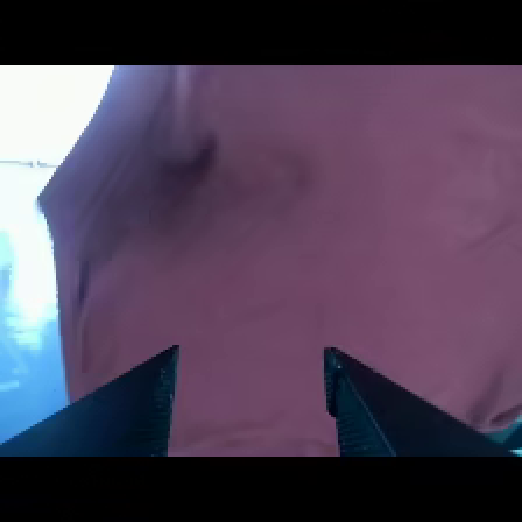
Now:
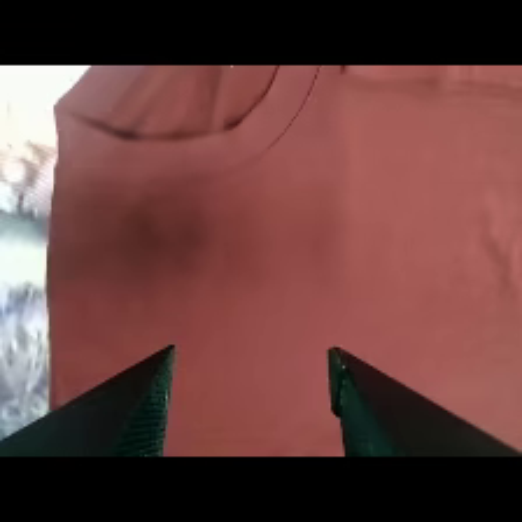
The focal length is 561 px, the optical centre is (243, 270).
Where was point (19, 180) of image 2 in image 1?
out of view
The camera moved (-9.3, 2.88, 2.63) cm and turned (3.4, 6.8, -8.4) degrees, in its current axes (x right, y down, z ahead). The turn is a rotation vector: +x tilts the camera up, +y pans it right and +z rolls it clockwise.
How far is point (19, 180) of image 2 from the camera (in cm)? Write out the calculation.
Match in image 1: out of view, so can't triangulate
Depth by eye ~ 24.9 cm
